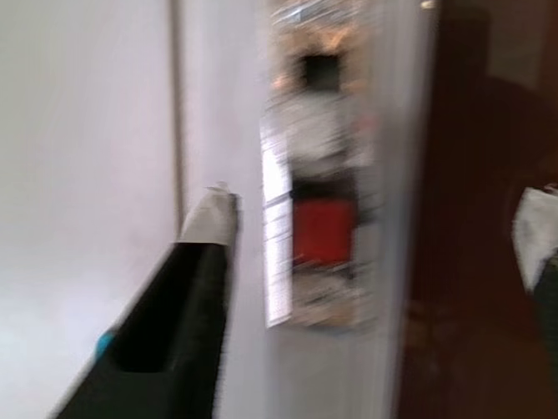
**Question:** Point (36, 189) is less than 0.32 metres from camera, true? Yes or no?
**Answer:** No

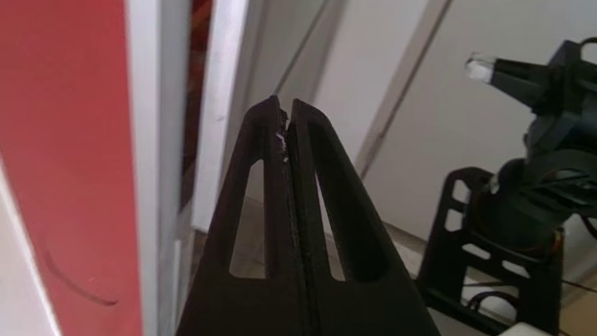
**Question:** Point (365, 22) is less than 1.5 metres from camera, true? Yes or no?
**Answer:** Yes

